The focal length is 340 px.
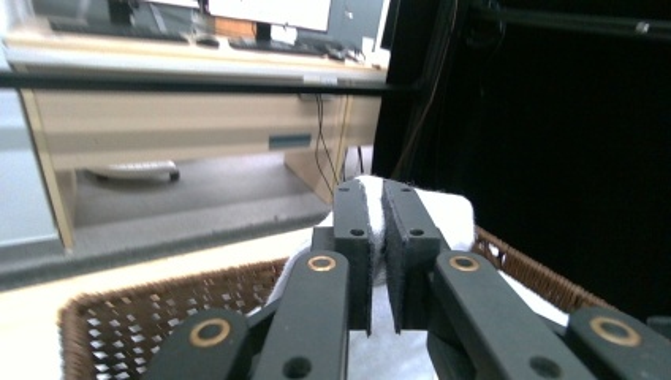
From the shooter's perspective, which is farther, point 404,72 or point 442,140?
point 442,140

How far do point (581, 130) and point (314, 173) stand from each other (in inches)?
49.01

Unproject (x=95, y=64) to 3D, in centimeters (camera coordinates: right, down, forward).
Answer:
(-75.4, -39.5, 106.8)

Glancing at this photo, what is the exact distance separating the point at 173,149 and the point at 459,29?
122.6cm

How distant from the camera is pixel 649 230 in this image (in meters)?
1.003

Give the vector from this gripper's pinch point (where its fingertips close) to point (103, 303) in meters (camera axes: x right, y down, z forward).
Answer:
(-0.168, 0.070, 0.118)

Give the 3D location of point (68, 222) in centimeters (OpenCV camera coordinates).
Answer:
(-103.2, 12.5, 131.6)

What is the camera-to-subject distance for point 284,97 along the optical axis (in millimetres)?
1491

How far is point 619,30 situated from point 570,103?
236 mm

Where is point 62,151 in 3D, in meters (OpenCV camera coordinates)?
(-0.932, -0.133, 1.161)

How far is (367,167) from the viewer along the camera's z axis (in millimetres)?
2002

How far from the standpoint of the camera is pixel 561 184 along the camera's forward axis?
1194mm

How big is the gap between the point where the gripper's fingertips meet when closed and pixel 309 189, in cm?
189.9

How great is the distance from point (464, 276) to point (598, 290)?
1.404 m

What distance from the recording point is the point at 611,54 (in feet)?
3.348

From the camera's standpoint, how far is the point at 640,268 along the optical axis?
3.396 ft

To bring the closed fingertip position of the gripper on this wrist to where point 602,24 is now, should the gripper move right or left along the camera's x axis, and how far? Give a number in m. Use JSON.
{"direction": "right", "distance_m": 0.773}

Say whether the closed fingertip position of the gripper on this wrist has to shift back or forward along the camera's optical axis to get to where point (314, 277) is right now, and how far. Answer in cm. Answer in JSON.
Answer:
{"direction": "back", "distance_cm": 4.8}

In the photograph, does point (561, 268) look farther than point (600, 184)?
Yes

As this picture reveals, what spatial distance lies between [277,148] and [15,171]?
922 mm

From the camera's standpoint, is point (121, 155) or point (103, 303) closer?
point (103, 303)

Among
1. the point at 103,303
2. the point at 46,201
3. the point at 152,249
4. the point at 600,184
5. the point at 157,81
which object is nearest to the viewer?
the point at 103,303

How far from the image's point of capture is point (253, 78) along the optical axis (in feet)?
4.247

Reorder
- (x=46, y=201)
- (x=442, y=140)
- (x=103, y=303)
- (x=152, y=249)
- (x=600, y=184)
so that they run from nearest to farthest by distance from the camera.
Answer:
(x=103, y=303), (x=600, y=184), (x=46, y=201), (x=152, y=249), (x=442, y=140)

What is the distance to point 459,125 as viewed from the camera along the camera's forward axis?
1515 millimetres

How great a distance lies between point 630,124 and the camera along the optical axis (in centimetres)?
100.7

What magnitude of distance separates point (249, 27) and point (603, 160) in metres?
1.654
